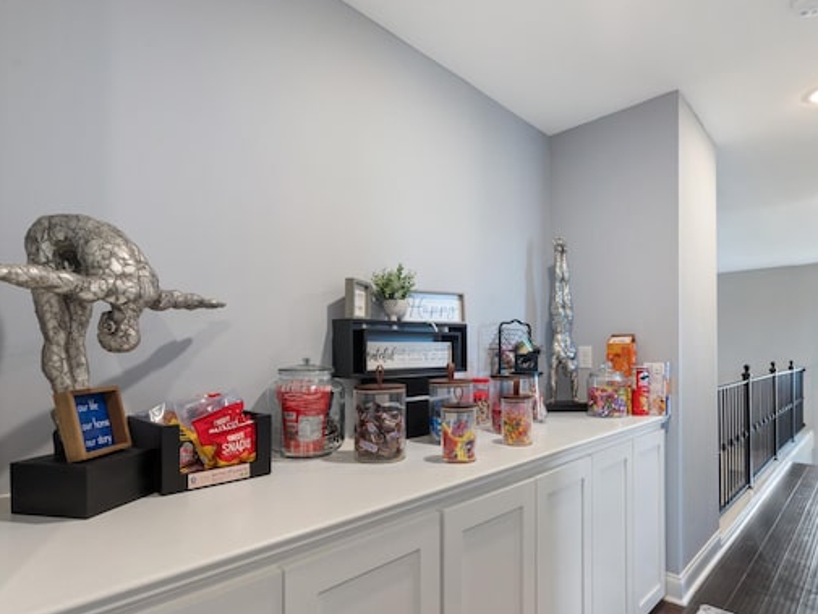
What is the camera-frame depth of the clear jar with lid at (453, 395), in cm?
154.4
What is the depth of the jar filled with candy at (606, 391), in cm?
208.6
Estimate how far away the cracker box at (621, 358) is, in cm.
227.7
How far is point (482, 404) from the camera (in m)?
1.817
